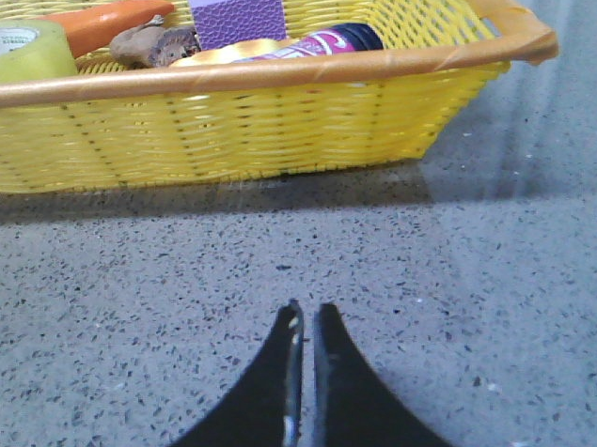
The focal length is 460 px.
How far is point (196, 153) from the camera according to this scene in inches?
8.20

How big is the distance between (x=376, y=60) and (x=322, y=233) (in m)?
0.08

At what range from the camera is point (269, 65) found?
16.1cm

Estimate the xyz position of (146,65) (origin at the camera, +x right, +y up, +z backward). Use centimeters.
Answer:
(-11.7, 12.2, -35.5)

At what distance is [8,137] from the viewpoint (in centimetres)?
19.5

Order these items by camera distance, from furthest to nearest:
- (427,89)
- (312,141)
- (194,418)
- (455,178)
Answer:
(455,178) → (312,141) → (427,89) → (194,418)

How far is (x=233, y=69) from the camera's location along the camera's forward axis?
0.531ft

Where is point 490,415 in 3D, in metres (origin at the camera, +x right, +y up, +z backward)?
(0.057, -0.057, -0.139)

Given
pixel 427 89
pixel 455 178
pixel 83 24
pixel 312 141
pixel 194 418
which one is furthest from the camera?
pixel 83 24

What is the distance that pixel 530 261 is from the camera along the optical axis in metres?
0.18

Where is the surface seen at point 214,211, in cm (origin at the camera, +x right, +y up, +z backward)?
(-4.1, 0.6, -22.7)

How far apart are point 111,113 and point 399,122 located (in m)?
0.11

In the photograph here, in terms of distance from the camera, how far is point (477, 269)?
183mm

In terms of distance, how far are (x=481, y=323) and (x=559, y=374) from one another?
0.090 ft

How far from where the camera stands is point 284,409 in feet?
0.24

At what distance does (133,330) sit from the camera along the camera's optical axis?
0.572ft

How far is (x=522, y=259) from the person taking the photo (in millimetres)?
186

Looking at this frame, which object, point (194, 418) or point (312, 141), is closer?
point (194, 418)

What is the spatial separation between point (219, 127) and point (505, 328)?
132 mm

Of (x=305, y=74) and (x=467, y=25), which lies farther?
(x=467, y=25)

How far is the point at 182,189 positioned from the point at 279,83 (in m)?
0.10

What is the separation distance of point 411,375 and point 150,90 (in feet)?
0.44
